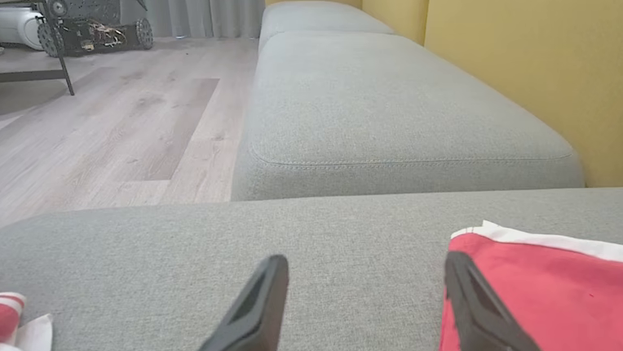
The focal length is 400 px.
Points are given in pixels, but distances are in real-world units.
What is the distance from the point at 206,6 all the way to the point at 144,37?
67.0 cm

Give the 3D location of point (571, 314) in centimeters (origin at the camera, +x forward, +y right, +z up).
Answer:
(21.1, 15.5, -8.2)

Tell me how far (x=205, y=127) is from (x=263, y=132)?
107.3cm

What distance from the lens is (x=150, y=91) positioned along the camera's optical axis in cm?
214.4

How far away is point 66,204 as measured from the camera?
3.743ft

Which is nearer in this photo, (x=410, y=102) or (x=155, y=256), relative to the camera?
(x=155, y=256)

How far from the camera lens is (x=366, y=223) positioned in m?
0.353

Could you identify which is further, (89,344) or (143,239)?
(143,239)

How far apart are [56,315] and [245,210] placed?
6.70 inches

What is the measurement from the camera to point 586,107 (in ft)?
2.154

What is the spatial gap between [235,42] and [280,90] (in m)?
2.774

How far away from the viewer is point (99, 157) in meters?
1.416

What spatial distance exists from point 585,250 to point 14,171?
1.536 meters

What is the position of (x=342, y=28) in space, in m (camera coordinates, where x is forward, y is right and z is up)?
(1.645, 0.126, 0.569)

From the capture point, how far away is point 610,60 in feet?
2.010

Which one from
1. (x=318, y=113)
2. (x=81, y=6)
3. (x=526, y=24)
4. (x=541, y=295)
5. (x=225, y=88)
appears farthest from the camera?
(x=81, y=6)

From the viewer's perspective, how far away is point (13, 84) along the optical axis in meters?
2.240

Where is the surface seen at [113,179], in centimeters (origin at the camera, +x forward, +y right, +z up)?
(127.6, -58.6, -1.6)

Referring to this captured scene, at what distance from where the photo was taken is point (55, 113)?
1820 millimetres

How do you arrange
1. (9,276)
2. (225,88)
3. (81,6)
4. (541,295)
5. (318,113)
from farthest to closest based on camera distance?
(81,6) > (225,88) > (318,113) > (9,276) > (541,295)

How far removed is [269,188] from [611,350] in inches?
17.88

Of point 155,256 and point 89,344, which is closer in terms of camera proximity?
point 89,344

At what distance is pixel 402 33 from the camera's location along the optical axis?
1.762m
